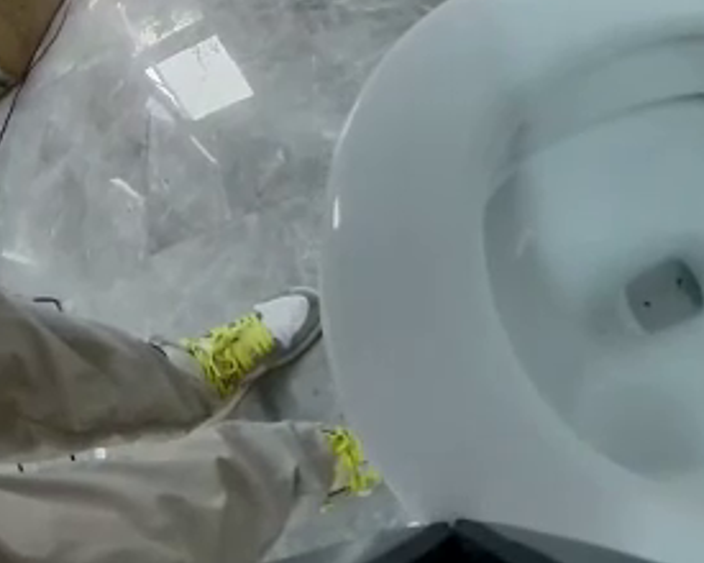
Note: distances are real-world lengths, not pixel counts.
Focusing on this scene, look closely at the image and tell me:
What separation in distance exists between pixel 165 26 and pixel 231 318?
920 millimetres

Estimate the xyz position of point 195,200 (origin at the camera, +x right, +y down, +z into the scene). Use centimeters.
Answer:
(-30.8, -15.9, 77.0)

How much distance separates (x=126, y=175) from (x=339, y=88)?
0.50 metres

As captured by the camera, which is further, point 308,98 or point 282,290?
point 308,98

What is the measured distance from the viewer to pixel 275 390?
0.62 metres

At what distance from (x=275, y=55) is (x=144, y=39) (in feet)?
1.64

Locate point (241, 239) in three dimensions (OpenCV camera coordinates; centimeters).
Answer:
(-19.8, -7.7, 71.4)

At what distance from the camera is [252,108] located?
80.4 centimetres

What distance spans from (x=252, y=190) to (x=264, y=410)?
1.301 feet

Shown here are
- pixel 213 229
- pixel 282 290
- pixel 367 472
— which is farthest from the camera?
pixel 213 229

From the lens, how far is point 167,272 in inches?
29.12

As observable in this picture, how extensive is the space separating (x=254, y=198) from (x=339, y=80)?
29.3 cm

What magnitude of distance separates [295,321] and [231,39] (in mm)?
757

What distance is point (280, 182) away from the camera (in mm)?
726

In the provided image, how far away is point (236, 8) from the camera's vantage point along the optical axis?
0.95 meters

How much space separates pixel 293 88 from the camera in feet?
2.60

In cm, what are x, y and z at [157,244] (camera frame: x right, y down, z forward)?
(-38.5, -7.7, 76.6)

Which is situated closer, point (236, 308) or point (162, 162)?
point (236, 308)

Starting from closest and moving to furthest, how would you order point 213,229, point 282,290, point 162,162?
1. point 282,290
2. point 213,229
3. point 162,162

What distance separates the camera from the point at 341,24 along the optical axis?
0.82 meters

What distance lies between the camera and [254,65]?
847 millimetres

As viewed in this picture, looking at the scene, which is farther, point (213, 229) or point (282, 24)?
point (282, 24)

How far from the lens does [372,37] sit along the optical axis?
0.78 m
